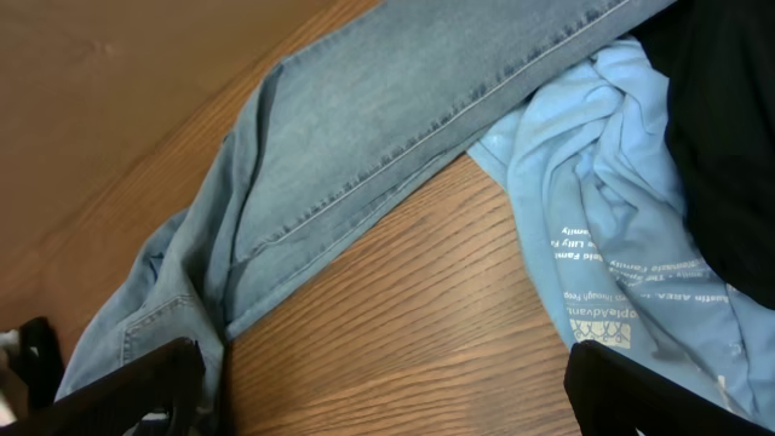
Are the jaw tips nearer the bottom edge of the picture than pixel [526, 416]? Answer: no
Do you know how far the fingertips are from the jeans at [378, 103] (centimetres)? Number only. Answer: 32.8
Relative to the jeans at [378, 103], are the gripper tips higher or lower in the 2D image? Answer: lower
